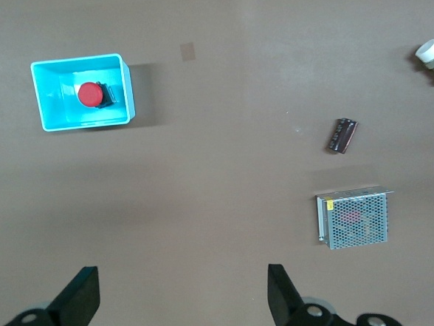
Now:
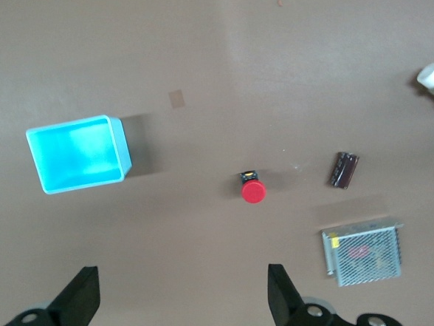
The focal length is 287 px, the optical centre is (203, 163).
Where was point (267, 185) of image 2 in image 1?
[268, 147]
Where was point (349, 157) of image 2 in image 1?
[349, 121]
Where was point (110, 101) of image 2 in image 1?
[120, 47]
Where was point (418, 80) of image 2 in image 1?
[417, 54]
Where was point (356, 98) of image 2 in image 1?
[358, 67]
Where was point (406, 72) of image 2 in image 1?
[406, 46]
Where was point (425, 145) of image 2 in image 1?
[417, 118]
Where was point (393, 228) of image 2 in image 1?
[383, 195]
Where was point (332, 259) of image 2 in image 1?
[325, 223]
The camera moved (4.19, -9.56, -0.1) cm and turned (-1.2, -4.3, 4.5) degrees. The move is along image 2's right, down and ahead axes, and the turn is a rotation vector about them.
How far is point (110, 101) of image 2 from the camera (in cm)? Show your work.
Same point in image 1: (120, 47)
Lens distortion: small
With the camera's turn undone = (120, 47) rotated by (1.2, 4.3, -4.5) degrees = (133, 48)
Parallax in y = 48 - 101 = -53 px
Pixels from centre = 48 - 163 = -115 px
Depth = (focal length × move down - pixels from centre × move ahead) / parallax = (287 × (-9.56) - (-115) × (-0.1)) / (-53) = (-2743.72 - 11.5) / (-53) = -2755.22 / (-53) = 52.0 cm
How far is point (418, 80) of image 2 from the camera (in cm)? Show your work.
Same point in image 1: (417, 54)
Lens distortion: small
With the camera's turn undone = (417, 54) rotated by (1.2, 4.3, -4.5) degrees = (444, 22)
Parallax in y = 22 - 80 = -58 px
Pixels from centre = 22 - 163 = -141 px
Depth = (focal length × move down - pixels from centre × move ahead) / parallax = (287 × (-9.56) - (-141) × (-0.1)) / (-58) = (-2743.72 - 14.1) / (-58) = -2757.82 / (-58) = 47.5 cm
